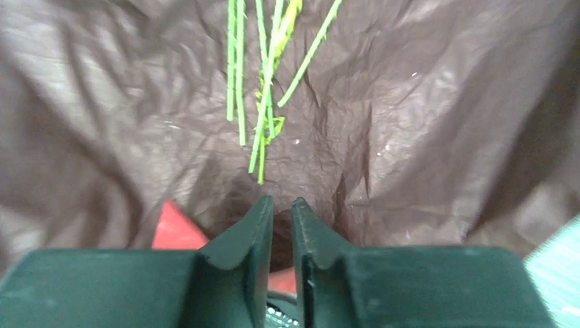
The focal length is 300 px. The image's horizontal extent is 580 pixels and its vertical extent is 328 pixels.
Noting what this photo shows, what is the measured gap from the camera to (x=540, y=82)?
0.646 ft

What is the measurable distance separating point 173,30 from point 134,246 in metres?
0.211

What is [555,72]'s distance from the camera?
19.1 centimetres

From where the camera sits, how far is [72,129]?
25.7cm

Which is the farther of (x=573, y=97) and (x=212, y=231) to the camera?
(x=212, y=231)

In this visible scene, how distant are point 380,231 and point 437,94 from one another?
12.3cm

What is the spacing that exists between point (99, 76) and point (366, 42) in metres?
0.234

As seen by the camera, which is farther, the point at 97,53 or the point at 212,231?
the point at 212,231

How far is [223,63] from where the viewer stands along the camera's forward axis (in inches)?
10.87

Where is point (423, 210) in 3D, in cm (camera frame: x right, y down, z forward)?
(11.3, 3.5, 24.2)

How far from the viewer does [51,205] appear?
0.248m

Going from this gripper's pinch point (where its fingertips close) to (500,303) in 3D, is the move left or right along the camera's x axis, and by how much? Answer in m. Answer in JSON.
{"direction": "right", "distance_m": 0.025}

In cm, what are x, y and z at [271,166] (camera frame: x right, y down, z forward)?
(-1.5, -0.1, 29.3)

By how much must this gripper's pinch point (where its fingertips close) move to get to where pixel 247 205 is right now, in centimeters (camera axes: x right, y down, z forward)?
(-3.7, 2.0, 15.3)

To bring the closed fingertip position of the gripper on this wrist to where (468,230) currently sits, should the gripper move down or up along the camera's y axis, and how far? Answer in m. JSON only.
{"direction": "down", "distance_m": 0.030}

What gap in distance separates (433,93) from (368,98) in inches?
2.00

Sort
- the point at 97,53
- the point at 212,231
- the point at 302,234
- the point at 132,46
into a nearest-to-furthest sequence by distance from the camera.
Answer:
the point at 302,234
the point at 97,53
the point at 132,46
the point at 212,231

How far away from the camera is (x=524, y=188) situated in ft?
0.609

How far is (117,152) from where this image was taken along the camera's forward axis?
11.20 inches

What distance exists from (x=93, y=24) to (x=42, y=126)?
0.310ft

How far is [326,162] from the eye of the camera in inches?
11.33

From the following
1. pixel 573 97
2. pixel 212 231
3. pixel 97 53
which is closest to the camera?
pixel 573 97

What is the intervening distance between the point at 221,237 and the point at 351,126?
0.207m

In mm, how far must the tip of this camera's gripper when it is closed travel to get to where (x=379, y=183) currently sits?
141

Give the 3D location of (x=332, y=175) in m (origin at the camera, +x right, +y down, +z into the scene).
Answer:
(0.045, 0.007, 0.289)

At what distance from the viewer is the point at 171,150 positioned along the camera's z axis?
0.297m

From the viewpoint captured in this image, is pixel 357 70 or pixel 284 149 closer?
pixel 357 70
